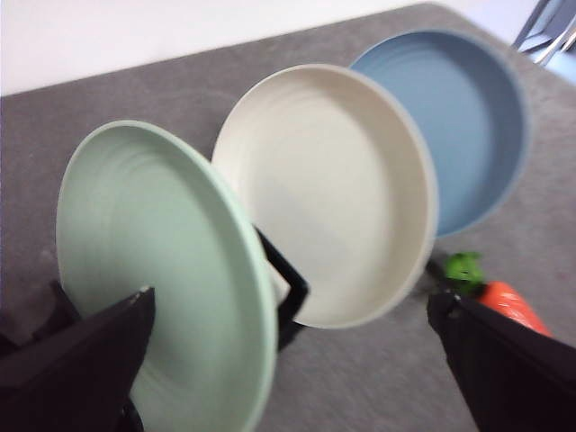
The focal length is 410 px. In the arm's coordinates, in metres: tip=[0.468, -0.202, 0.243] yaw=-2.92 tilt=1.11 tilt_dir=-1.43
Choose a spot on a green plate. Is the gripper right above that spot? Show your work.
Green plate: pixel (148, 216)
Spot straight below the gripper: (267, 392)
Offset right in the picture ≈ -0.081 m
Offset up in the picture ≈ 0.110 m
Picture right, in the arm's axes = (cos(yaw), sin(yaw)) = (cos(-2.92), sin(-2.92)) = (-0.976, -0.220)
Picture up, in the arm's axes = (-sin(yaw), cos(yaw)) = (0.220, -0.976)
Move = offset right × picture right + offset up × picture up = -0.081 × (-0.976, -0.220) + 0.110 × (0.220, -0.976) = (0.103, -0.090) m
New position = tip + move = (0.468, -0.202) + (0.103, -0.090) = (0.571, -0.292) m
Distance to move = √(0.103² + (-0.090)²) = 0.137 m
Lined up (within 0.02 m)? 0.137 ≥ 0.02, so no
